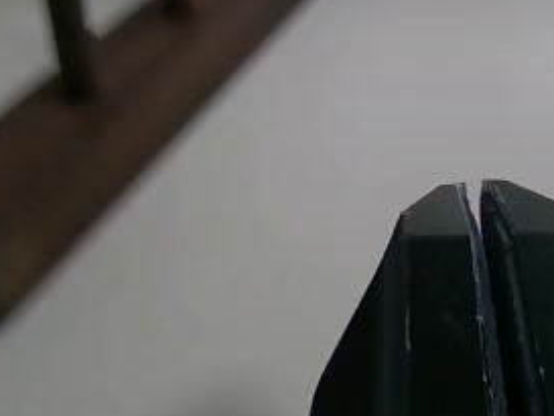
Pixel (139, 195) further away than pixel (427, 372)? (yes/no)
yes
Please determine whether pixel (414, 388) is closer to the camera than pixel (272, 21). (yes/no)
yes
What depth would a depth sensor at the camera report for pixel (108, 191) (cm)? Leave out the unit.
17.4
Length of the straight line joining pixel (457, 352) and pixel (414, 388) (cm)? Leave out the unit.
0.5
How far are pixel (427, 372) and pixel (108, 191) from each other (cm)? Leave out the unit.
12.0
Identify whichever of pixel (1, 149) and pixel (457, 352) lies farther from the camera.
pixel (1, 149)
